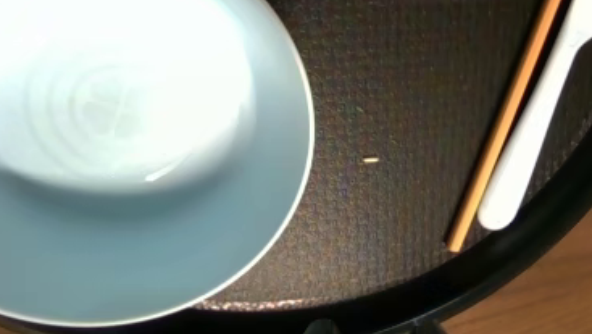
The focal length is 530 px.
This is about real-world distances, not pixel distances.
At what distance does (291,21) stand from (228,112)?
0.042 m

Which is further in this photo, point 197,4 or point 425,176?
point 425,176

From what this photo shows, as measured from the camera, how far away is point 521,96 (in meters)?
0.228

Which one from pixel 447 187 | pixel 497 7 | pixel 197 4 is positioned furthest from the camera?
pixel 447 187

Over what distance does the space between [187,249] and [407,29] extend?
0.394 ft

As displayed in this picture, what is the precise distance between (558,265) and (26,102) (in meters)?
0.262

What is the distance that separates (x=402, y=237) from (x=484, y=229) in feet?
0.140

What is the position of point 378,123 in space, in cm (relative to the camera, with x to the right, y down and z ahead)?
(3.5, -1.9, 22.1)

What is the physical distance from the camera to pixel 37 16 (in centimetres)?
18.0

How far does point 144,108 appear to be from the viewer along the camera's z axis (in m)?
0.198

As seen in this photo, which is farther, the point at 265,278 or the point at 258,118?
the point at 265,278

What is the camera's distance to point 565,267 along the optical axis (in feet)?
0.907

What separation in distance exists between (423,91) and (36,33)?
143 mm

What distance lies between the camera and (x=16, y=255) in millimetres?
180

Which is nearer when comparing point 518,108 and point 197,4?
point 197,4

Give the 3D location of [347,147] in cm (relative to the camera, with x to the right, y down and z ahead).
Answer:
(2.2, -0.8, 22.2)

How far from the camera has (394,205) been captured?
0.235m

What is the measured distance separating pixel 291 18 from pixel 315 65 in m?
0.020

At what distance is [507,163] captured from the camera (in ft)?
0.763

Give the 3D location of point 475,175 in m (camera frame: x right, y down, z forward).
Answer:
(0.084, 0.004, 0.236)

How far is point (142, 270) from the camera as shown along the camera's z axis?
0.617 feet

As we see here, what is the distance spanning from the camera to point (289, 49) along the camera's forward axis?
0.156 metres

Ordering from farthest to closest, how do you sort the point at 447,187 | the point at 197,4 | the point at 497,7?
the point at 447,187, the point at 497,7, the point at 197,4
